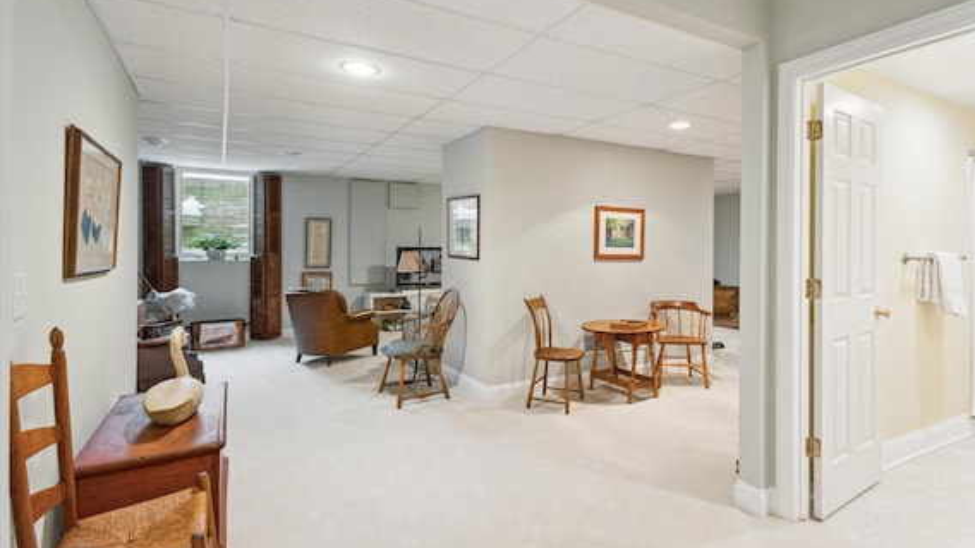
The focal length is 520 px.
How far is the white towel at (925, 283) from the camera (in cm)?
335.4
